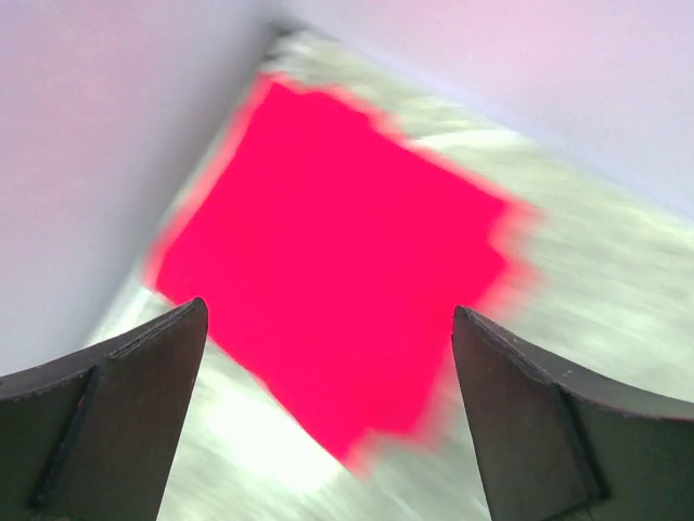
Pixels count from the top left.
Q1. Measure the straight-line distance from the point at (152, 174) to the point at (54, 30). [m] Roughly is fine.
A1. 0.15 m

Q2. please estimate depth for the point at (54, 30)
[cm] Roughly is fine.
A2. 24 cm

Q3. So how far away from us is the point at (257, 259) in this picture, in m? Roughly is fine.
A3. 0.36 m

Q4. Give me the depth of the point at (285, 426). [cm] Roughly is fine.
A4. 35 cm

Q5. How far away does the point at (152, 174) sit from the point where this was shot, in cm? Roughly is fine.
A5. 38 cm

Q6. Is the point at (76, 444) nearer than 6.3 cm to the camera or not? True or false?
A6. false

